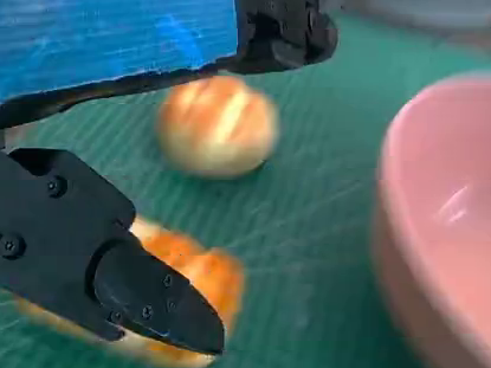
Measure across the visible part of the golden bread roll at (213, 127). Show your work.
Physical size ≈ 8.2 cm
Opposite edges: (157, 127), (277, 127)
Apparent size = 277 - 157 = 120 px
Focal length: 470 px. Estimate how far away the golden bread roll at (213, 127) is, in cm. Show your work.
Depth = focal length * physical size / apparent size = 470 * 8.2 / 120 = 32.1 cm
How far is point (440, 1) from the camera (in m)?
1.031
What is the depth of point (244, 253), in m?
0.278
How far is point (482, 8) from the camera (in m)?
1.025
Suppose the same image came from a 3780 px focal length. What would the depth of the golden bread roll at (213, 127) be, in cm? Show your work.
Depth = focal length * physical size / apparent size = 3780 * 8.2 / 120 = 258.3 cm
